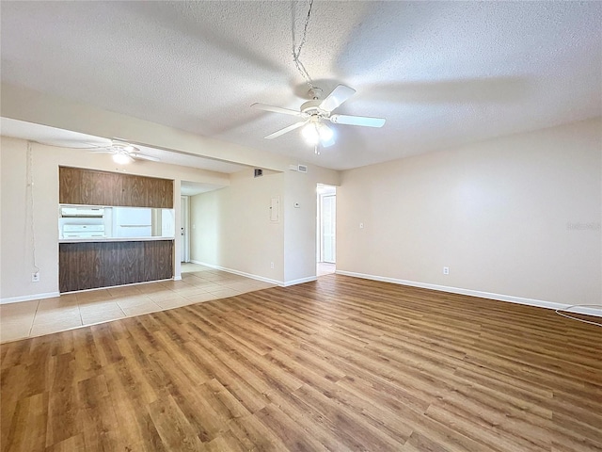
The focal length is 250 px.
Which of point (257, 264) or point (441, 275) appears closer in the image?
point (441, 275)

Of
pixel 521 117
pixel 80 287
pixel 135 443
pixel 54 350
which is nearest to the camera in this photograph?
pixel 135 443

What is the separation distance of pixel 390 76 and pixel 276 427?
2759 millimetres

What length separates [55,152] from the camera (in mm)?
4121

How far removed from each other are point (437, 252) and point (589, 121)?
2.57 meters

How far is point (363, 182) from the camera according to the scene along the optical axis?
568cm

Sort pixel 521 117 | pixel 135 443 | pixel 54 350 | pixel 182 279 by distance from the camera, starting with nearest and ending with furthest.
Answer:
pixel 135 443, pixel 54 350, pixel 521 117, pixel 182 279

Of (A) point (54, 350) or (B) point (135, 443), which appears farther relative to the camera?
(A) point (54, 350)

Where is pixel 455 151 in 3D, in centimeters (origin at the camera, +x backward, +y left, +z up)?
(-434, -267, 129)

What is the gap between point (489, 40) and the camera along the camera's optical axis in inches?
70.4

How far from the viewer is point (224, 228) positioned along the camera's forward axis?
6.46 meters

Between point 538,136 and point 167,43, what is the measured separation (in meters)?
4.68

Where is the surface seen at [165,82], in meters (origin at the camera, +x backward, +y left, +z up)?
(-2.32, 1.25, 1.32)

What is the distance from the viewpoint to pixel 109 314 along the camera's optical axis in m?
3.37

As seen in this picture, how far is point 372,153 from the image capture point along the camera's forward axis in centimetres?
458

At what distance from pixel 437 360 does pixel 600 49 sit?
8.94ft

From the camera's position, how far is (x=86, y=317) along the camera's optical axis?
3.23 meters

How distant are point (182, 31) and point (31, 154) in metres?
4.05

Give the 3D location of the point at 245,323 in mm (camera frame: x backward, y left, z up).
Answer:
(-3070, 682, -1187)

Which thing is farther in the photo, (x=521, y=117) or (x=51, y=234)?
(x=51, y=234)

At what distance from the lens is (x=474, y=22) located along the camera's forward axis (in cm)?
163

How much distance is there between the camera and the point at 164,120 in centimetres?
312

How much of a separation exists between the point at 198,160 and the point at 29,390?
4.01m
